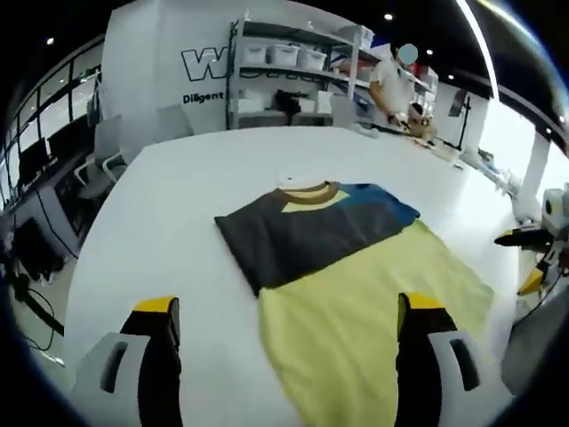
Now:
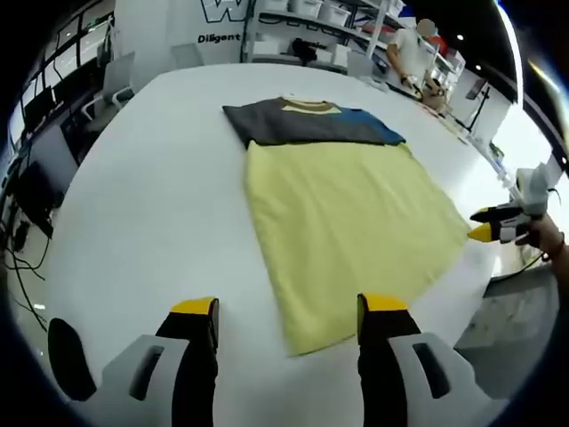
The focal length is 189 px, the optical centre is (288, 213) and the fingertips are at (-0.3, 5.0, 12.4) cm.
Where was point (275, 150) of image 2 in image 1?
[288, 288]
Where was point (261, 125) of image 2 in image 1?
[267, 252]
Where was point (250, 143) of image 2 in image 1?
[260, 291]
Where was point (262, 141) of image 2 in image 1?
[273, 283]
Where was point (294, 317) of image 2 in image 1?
out of view
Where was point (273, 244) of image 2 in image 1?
[307, 405]
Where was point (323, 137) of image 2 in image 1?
[339, 251]
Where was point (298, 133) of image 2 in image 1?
[311, 254]
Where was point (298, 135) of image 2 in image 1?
[311, 258]
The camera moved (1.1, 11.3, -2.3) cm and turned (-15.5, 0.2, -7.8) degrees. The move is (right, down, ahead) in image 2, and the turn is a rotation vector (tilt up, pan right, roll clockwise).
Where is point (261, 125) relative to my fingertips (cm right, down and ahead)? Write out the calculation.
In image 1: (267, 252)
Lens distortion: too large to triangulate
Depth by eye ≈ 27.6 cm
Right of the camera ≈ -4.3 cm
Down from the camera ≈ -13.9 cm
Offset = (right, down, depth) - fingertips = (-4.3, -13.9, 27.6) - (-0.3, 5.0, 12.4) = (-4.0, -18.9, 15.2) cm
Would the fingertips close on that exact spot? no
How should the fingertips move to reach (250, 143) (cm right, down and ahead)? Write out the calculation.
In image 1: (260, 291)
Lens distortion: too large to triangulate
Depth by eye ≈ 23.6 cm
Right of the camera ≈ -5.1 cm
Down from the camera ≈ -9.3 cm
Offset = (right, down, depth) - fingertips = (-5.1, -9.3, 23.6) - (-0.3, 5.0, 12.4) = (-4.8, -14.3, 11.2) cm
Would the fingertips close on that exact spot? no
